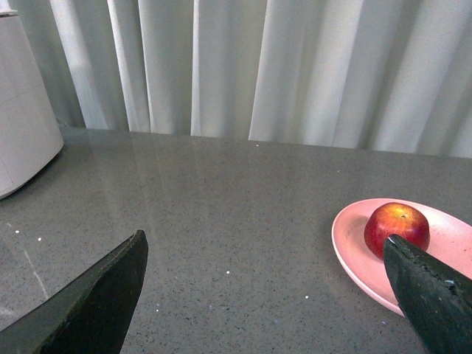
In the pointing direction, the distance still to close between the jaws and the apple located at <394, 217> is 22.4 cm.
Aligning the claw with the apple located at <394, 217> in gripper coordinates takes 19.5 cm to the right and 15.9 cm down.
